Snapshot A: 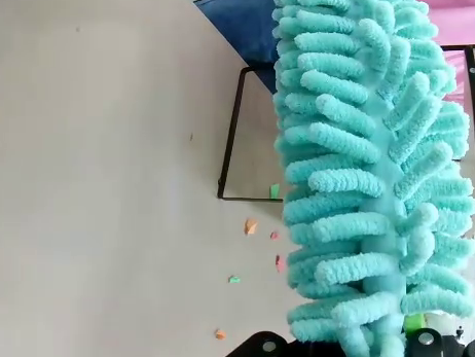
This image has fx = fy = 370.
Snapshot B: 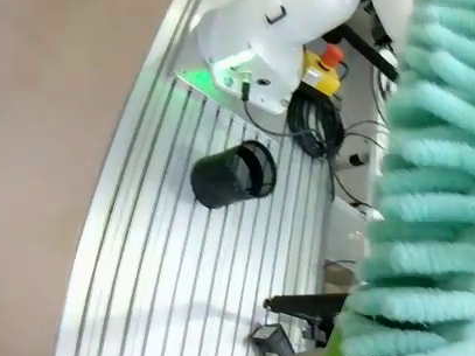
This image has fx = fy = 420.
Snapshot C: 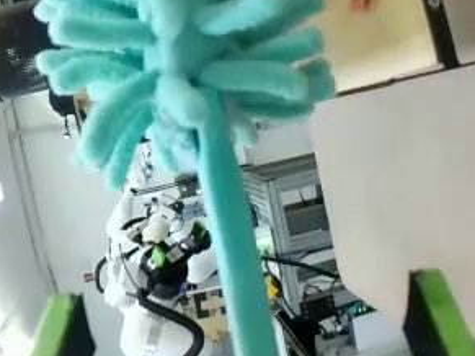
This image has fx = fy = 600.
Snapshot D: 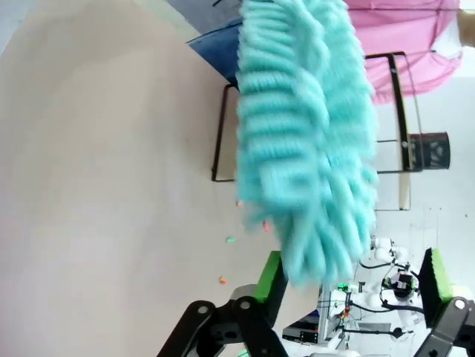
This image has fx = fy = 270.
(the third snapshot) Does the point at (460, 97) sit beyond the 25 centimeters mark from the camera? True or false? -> true
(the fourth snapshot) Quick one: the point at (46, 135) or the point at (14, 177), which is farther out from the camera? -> the point at (46, 135)
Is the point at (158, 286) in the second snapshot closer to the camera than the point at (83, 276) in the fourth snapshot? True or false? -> false
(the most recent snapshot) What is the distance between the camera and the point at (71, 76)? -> 29.1 centimeters
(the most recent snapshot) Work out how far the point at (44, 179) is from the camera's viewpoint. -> 26.3 centimeters
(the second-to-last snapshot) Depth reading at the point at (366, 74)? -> 41.2 centimeters
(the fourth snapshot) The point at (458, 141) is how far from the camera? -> 196.4 centimeters
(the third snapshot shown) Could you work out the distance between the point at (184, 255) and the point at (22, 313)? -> 481.8 centimeters
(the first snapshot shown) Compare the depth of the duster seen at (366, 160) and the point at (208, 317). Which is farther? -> the point at (208, 317)
